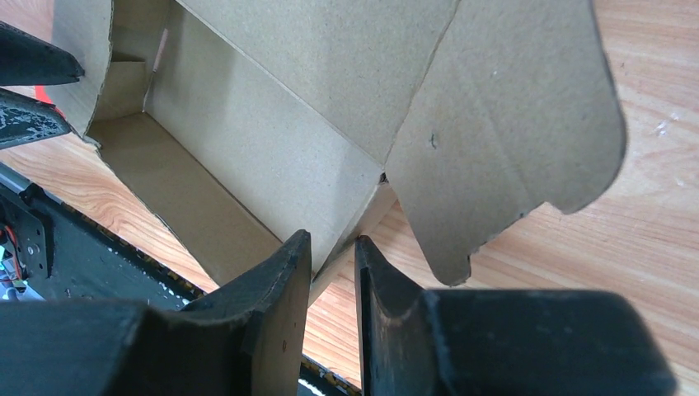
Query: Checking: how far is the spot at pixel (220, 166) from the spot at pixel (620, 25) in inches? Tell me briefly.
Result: Around 8.1 inches, point to point.
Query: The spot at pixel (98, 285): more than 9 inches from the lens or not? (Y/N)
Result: Y
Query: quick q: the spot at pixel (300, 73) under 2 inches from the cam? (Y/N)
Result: N
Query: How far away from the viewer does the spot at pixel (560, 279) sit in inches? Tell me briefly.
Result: Looks like 6.0 inches.
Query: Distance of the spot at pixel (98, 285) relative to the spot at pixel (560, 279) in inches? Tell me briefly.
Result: About 14.7 inches apart.
